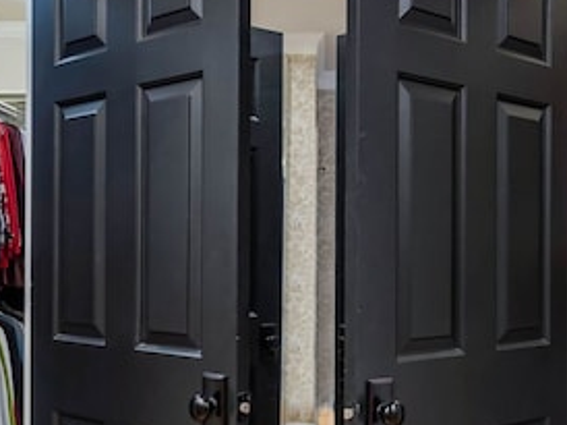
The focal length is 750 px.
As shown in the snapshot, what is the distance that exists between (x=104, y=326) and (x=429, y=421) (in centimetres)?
77

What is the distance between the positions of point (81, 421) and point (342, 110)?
3.25 feet

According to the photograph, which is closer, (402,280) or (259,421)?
(402,280)

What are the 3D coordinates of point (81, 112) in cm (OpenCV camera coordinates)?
(-49, -24, 184)

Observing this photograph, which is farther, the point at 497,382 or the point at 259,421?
the point at 259,421

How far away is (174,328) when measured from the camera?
1593 mm

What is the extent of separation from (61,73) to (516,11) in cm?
111

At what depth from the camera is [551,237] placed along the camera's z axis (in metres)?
1.83

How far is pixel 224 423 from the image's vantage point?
1.48 meters

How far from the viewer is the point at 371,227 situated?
1513 millimetres

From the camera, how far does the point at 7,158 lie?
3521mm

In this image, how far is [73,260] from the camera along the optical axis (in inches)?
72.1

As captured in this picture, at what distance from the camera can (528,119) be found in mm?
1791

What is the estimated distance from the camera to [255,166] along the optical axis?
1.98 metres

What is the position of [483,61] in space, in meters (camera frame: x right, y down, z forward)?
(0.45, -0.34, 1.69)

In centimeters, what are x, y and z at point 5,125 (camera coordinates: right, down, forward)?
(-133, -41, 363)

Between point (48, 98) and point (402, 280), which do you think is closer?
point (402, 280)

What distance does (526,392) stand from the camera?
1745mm

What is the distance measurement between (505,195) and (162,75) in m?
0.82

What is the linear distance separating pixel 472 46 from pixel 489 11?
106 mm

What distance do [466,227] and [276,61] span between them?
2.43 ft
